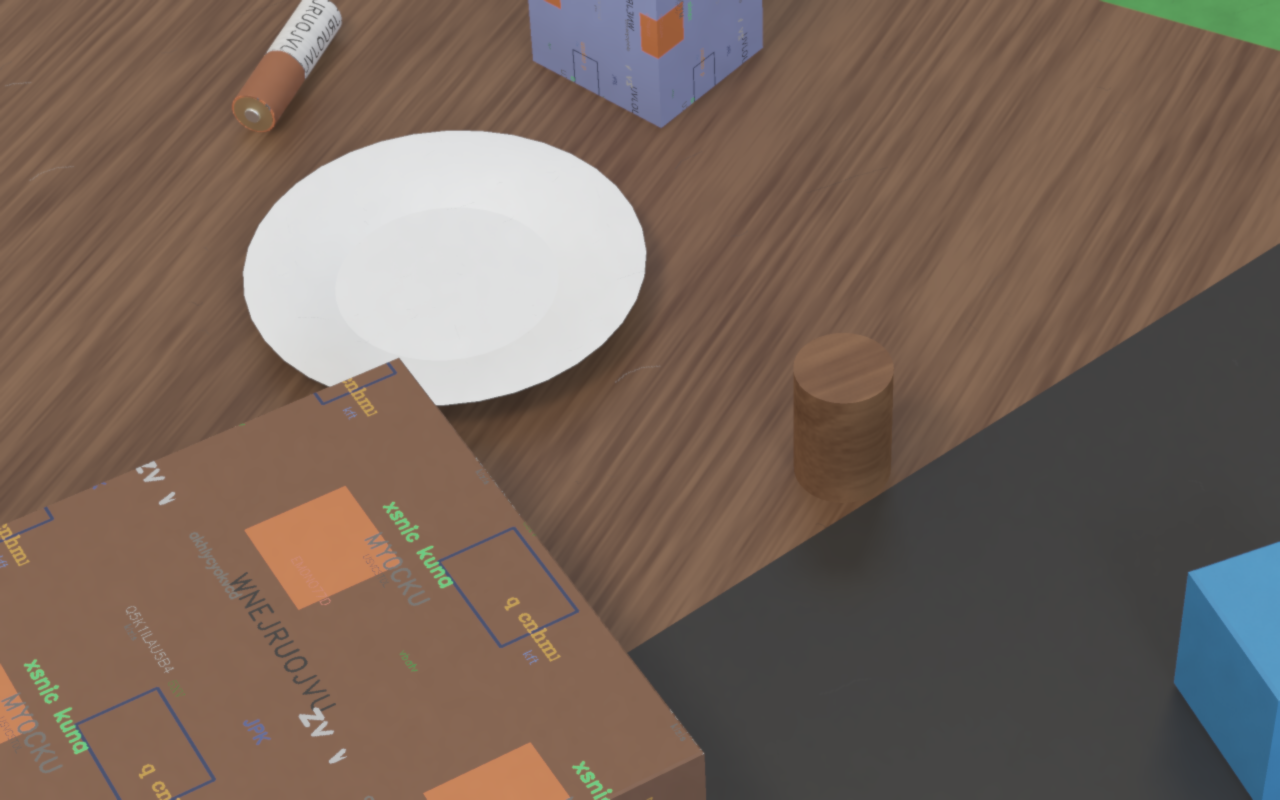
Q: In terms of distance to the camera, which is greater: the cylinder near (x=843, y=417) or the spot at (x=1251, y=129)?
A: The spot at (x=1251, y=129).
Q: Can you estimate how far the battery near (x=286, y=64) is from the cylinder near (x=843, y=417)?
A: 0.306 meters.
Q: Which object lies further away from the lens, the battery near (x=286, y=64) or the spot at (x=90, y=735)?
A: The battery near (x=286, y=64).
